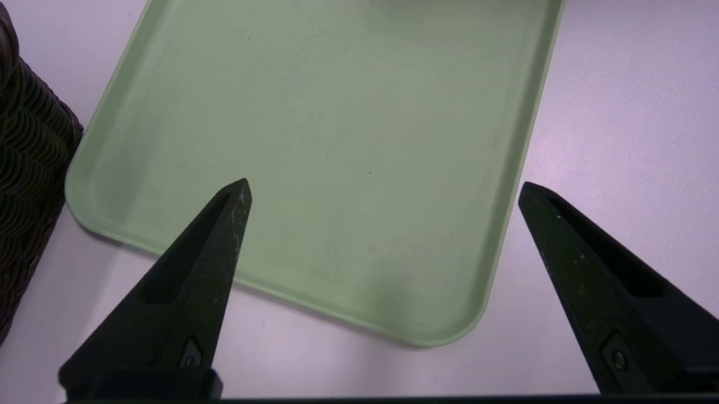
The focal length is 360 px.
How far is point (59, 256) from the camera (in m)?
0.234
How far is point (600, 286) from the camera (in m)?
0.080
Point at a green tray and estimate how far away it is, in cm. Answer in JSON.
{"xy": [358, 101], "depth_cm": 23.9}
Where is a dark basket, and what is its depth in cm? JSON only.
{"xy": [41, 128], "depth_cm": 19.4}
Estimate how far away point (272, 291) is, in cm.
21.4
